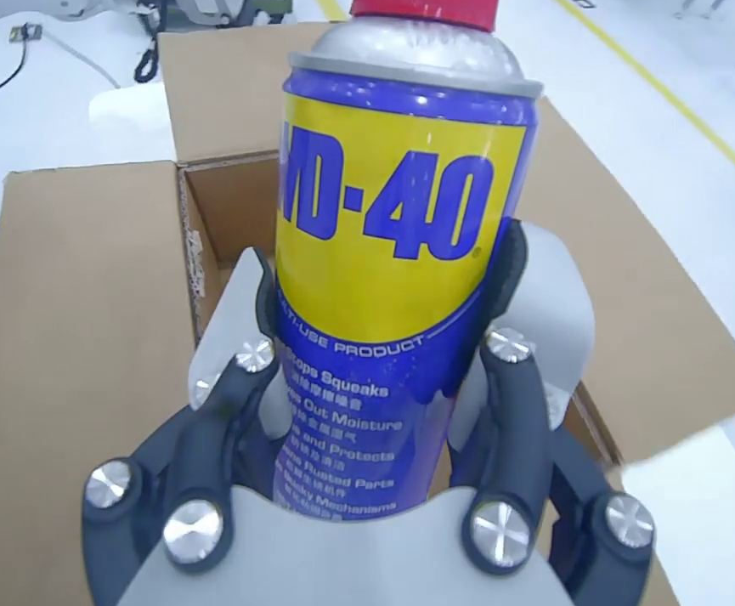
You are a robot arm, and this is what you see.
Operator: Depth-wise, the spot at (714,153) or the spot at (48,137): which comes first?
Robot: the spot at (48,137)
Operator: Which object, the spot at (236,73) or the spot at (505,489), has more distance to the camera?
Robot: the spot at (236,73)
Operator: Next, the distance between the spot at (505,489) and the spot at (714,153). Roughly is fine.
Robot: approx. 2370 millimeters
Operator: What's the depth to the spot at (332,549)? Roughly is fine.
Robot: approx. 58 millimeters
